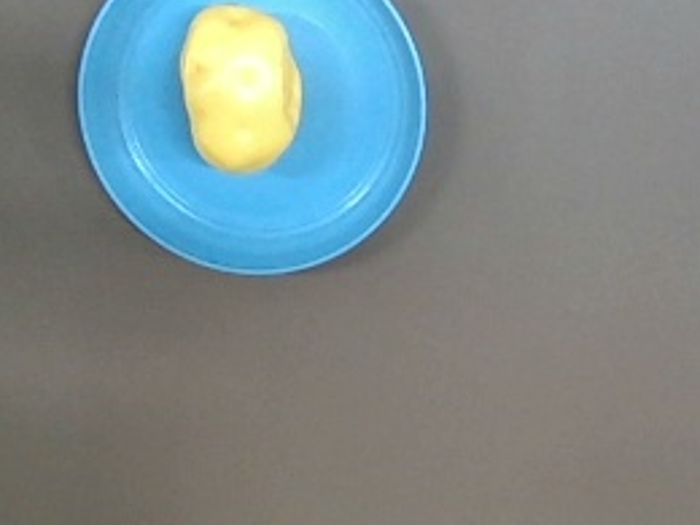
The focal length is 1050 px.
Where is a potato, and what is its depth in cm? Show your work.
Location: (238, 87)
Opposite edges: (242, 6), (242, 173)
Apparent span = 173 - 6 = 167 px
Real span ~ 9.0 cm
Depth = focal length * real span / apparent span = 1050 * 9.0 / 167 = 56.6 cm
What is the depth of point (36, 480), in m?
0.669
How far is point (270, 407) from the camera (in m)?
0.657
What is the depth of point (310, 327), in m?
0.644
